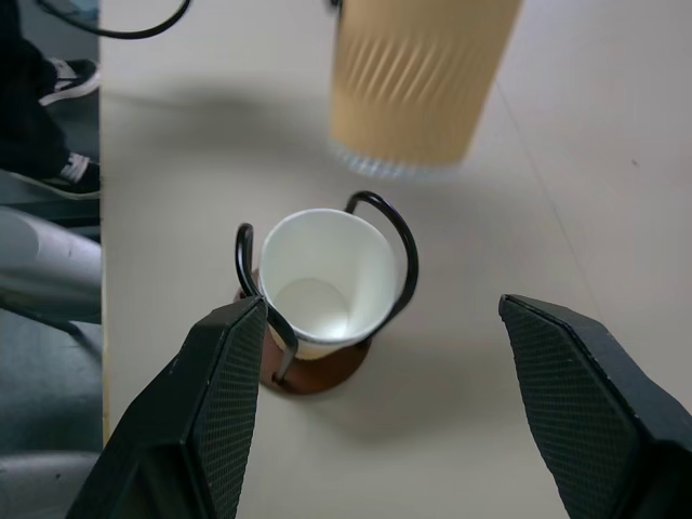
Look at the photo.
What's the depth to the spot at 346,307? 30.0 cm
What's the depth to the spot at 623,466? 6.1 cm
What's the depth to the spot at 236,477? 7.4 cm
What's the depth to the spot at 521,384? 9.5 cm
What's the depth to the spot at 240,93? 37.8 cm
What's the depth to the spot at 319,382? 29.1 cm
